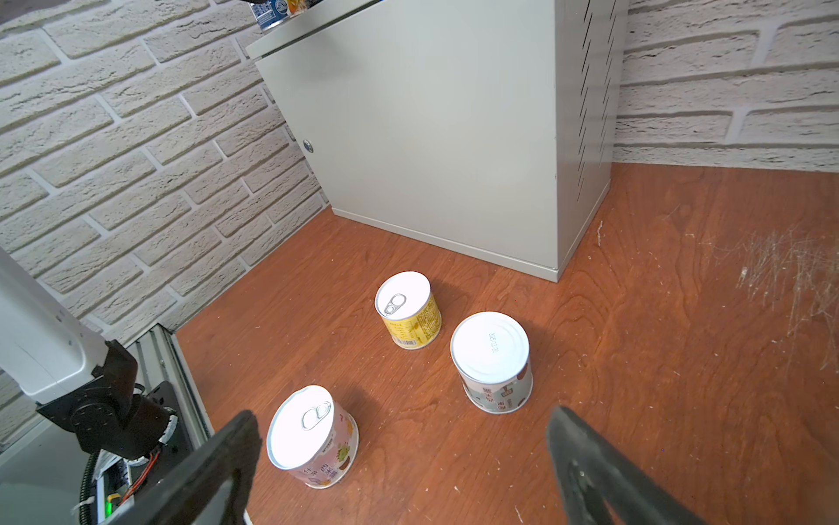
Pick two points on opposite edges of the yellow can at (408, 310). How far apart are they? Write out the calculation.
Actual size ≈ 6.8 cm
Edge pixels: (382, 320), (435, 302)
Size in the image = sqrt((435 - 382)^2 + (320 - 302)^2) = 56 px
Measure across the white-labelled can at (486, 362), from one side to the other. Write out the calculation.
Actual size ≈ 6.7 cm
Edge pixels: (456, 366), (529, 358)
Size in the image = sqrt((529 - 456)^2 + (366 - 358)^2) = 73 px
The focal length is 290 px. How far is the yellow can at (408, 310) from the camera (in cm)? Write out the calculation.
Depth = focal length * actual size / size in the image = 290 * 6.8 / 56 = 35.2 cm
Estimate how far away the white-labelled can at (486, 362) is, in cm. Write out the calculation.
Depth = focal length * actual size / size in the image = 290 * 6.7 / 73 = 26.6 cm
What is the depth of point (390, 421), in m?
0.336
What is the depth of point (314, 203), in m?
0.859
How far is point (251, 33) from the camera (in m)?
0.652
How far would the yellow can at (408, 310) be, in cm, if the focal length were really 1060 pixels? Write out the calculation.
Depth = focal length * actual size / size in the image = 1060 * 6.8 / 56 = 128.7 cm
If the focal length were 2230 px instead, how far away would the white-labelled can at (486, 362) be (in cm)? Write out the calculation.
Depth = focal length * actual size / size in the image = 2230 * 6.7 / 73 = 204.7 cm
